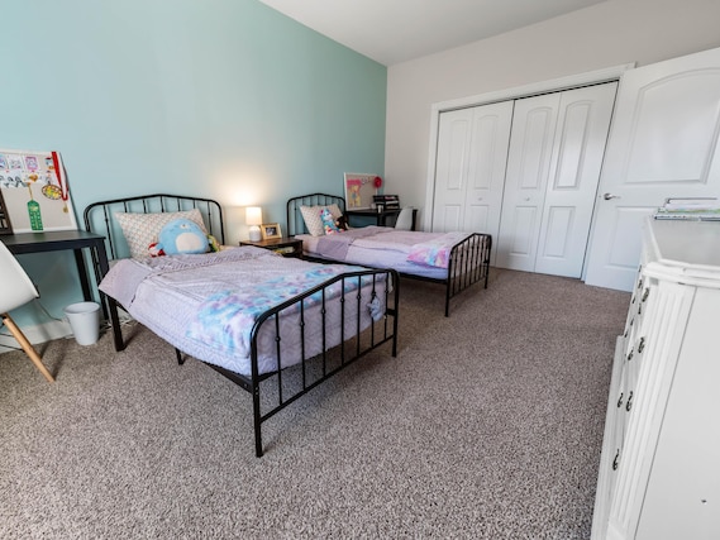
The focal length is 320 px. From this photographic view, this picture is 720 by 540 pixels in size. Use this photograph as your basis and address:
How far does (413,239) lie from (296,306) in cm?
216

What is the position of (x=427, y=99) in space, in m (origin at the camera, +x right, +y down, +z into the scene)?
(0.90, -2.34, 4.44)

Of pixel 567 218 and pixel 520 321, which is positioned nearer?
pixel 520 321

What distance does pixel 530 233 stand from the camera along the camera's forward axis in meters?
4.06

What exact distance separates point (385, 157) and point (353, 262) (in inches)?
101

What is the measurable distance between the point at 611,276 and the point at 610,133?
1415 millimetres

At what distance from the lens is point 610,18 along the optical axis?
3175mm

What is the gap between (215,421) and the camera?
1483 millimetres

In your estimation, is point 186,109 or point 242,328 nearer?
point 242,328

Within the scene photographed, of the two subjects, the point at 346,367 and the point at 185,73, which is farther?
the point at 185,73

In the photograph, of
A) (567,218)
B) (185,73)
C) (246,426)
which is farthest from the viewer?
(567,218)

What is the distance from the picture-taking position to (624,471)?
2.59ft

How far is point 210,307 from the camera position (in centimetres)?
134

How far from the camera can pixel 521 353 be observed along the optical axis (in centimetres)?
218

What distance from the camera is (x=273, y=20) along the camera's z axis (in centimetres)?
315

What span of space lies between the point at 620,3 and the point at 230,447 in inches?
187

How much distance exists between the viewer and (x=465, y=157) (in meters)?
4.36

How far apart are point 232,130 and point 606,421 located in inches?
135

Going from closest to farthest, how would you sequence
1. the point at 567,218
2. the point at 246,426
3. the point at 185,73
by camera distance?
the point at 246,426 → the point at 185,73 → the point at 567,218

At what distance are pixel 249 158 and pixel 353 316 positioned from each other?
7.64 feet

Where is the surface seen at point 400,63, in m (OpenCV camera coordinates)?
(0.56, -2.91, 4.56)

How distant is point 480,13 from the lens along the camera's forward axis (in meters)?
3.27

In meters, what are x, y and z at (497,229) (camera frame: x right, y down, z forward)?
(1.79, -0.53, 4.29)
